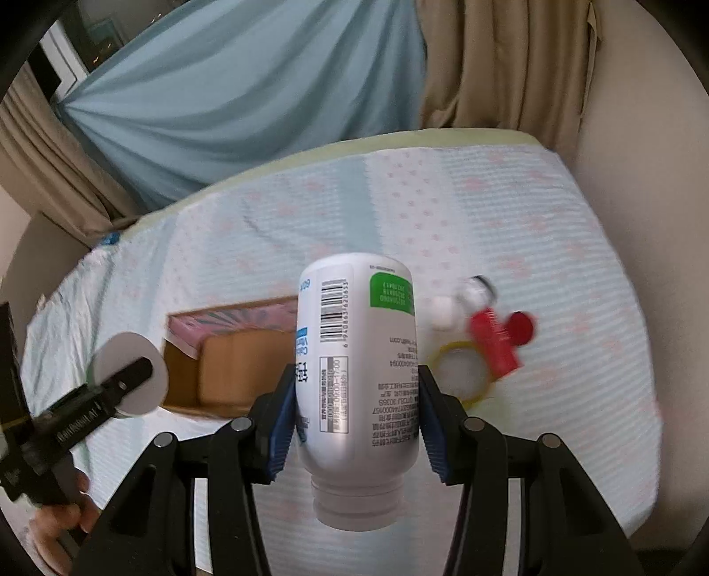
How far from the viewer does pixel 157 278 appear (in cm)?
60.8

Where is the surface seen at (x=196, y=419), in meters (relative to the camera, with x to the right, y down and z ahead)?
(-0.315, 0.230, 0.436)

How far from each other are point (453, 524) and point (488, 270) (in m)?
0.424

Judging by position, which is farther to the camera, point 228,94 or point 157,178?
point 157,178

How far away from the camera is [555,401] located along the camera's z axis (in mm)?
325

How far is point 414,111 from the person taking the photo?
745 millimetres

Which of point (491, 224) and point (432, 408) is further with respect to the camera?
point (491, 224)

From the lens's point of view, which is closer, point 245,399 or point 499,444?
point 499,444

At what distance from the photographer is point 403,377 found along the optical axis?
0.303 feet

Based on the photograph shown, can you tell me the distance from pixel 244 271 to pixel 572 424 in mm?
683

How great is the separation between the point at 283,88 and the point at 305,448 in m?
0.931

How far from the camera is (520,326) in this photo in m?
0.355

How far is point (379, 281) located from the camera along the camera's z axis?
3.82 inches

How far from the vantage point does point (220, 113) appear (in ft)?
2.173

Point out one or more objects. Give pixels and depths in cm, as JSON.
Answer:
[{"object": "white bottle", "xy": [357, 399], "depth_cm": 8.5}]

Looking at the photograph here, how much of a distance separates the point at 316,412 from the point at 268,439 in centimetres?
2.2

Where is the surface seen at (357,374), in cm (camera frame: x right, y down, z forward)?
(0.1, 2.3, 8.7)

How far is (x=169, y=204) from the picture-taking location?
0.987m
